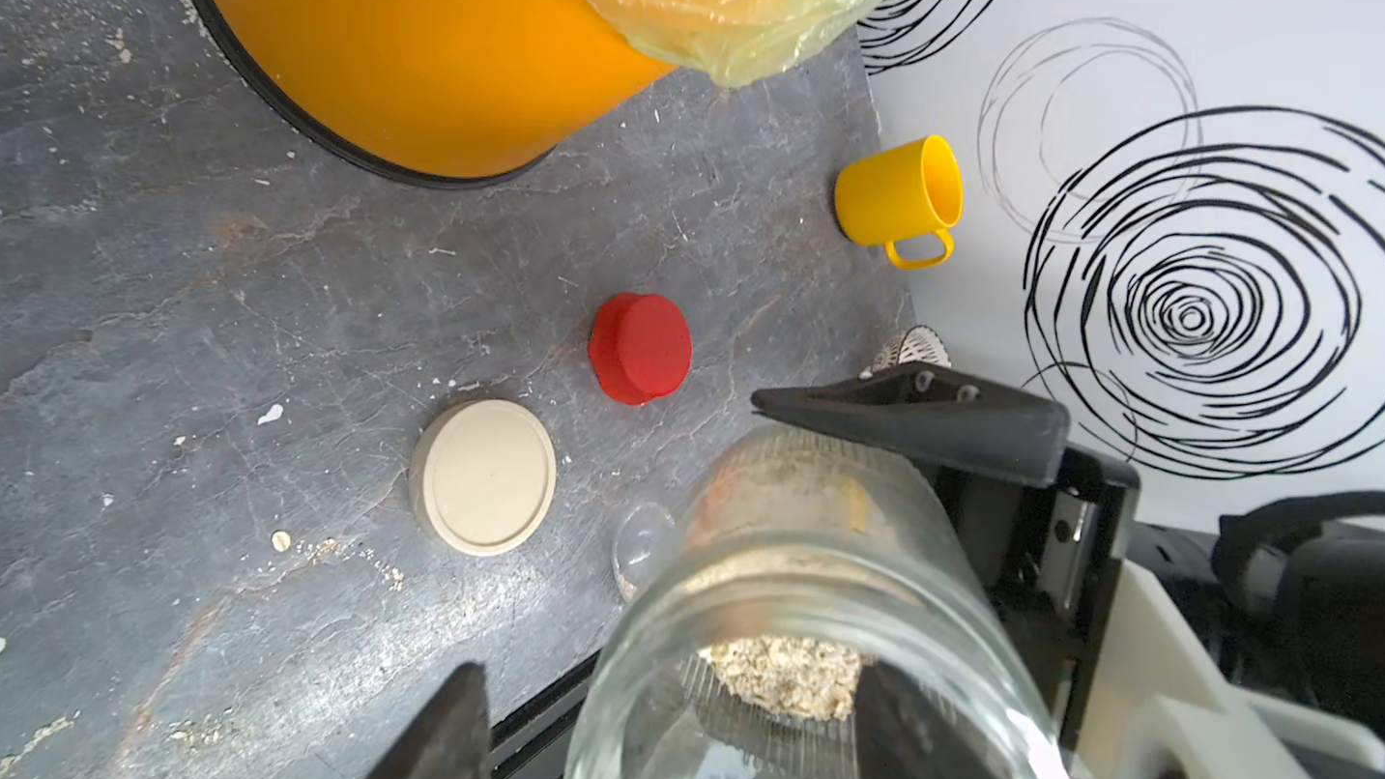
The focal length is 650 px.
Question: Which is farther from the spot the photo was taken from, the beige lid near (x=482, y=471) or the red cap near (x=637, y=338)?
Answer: The red cap.

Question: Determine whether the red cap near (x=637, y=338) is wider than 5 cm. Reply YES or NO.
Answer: YES.

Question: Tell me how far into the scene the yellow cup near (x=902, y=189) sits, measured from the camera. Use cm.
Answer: ~58.9 cm.

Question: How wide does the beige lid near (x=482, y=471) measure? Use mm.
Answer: ~81 mm.

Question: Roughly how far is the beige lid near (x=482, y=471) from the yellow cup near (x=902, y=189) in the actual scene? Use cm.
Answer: ~43.2 cm.

